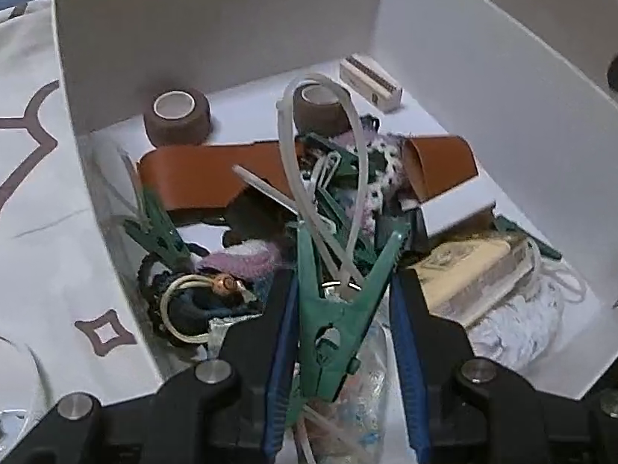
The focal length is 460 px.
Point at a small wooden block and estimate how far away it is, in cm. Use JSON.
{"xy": [372, 82], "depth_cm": 36.2}
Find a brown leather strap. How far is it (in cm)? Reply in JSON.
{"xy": [212, 171], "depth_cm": 27.6}
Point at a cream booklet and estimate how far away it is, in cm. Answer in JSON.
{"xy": [469, 266], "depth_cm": 21.4}
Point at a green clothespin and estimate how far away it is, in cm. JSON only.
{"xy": [335, 320], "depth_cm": 11.6}
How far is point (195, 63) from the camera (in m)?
0.32
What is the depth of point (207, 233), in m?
0.27
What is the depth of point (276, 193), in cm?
24.4
